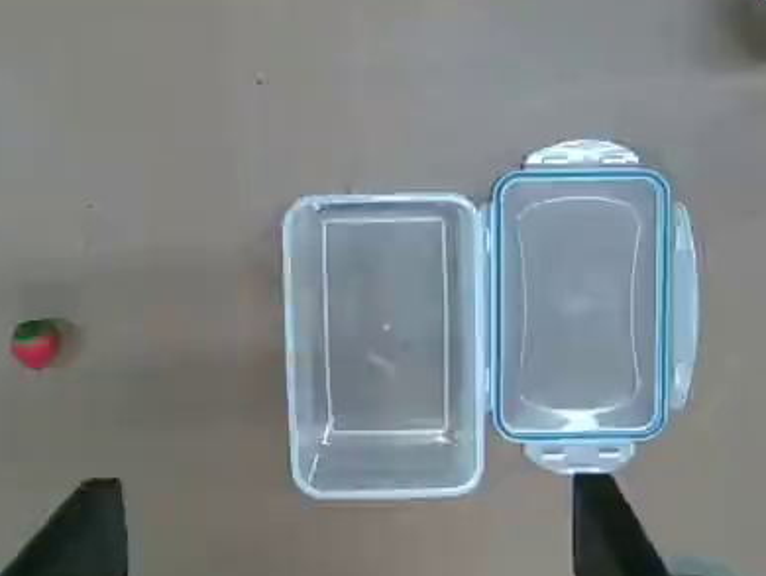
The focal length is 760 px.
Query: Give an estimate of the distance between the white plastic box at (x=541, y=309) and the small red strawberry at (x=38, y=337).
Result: 36.6 cm
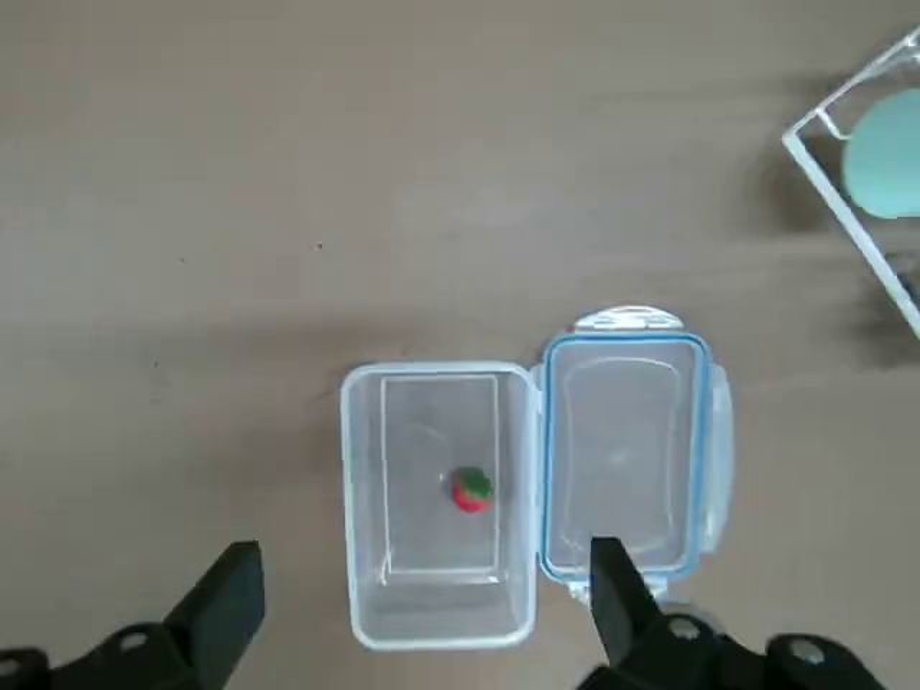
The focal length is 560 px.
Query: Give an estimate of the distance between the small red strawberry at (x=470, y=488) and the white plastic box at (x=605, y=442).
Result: 11.3 cm
